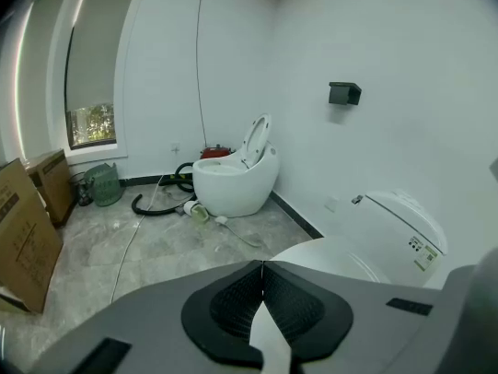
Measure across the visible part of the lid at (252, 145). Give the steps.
True span ≈ 43.8 cm
Opposite edges: (245, 165), (264, 114)
Span in pixels = √((264 - 245)² + (165 - 114)²) = 54 px
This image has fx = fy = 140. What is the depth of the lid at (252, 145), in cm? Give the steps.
Distance = focal length × true span / span in pixels = 140 × 43.8 / 54 = 113.6 cm
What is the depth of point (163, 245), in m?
0.776
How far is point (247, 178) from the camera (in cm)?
96.8
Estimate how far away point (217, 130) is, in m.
1.504
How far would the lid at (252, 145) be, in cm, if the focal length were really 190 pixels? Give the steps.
Distance = focal length × true span / span in pixels = 190 × 43.8 / 54 = 154.1 cm
